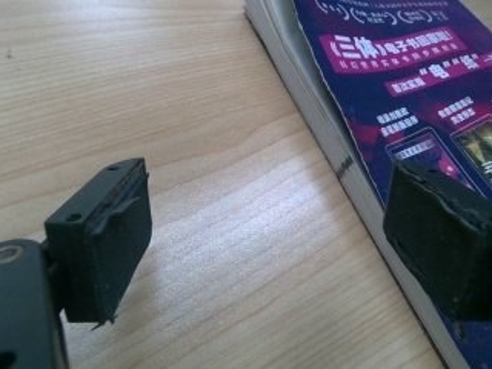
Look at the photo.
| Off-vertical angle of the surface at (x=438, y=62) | 89° |
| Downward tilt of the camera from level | 58° |
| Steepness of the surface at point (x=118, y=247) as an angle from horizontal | 77° |
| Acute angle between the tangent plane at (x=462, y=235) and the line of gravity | 7° |
